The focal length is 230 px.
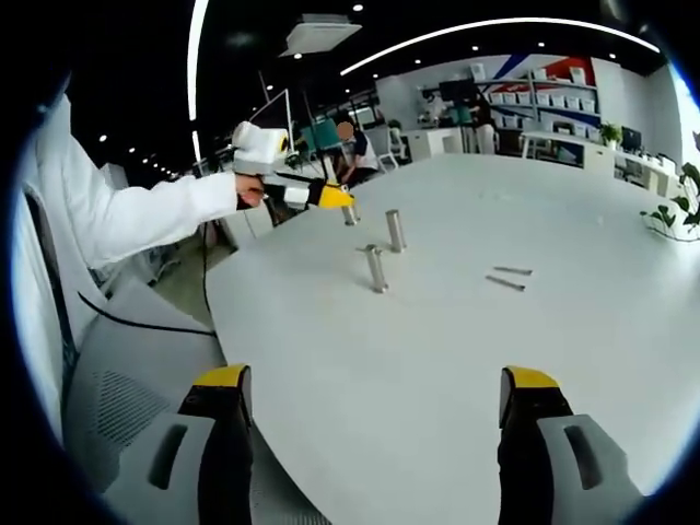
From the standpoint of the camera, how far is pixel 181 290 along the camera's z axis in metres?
2.184

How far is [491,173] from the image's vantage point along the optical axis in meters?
0.619

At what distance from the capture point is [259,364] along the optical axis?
232 mm

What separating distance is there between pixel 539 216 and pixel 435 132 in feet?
11.188

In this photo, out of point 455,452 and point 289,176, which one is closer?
point 455,452

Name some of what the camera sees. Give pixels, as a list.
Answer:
- chair (121, 395)

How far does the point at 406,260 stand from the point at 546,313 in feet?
0.674

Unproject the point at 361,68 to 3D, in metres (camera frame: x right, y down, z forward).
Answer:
(-0.054, -4.722, 4.002)

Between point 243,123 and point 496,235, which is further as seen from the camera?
point 496,235

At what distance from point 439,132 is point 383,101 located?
248.1cm

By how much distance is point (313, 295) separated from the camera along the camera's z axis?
1.045 ft

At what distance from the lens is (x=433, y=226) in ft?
1.320

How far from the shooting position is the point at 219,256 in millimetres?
2730

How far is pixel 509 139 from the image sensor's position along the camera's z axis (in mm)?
3482

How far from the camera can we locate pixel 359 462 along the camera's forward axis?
0.426 feet

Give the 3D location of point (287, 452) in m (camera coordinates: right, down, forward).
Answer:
(-0.064, 0.155, 0.142)

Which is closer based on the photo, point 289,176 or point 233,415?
point 233,415

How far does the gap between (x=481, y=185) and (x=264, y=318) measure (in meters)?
0.591
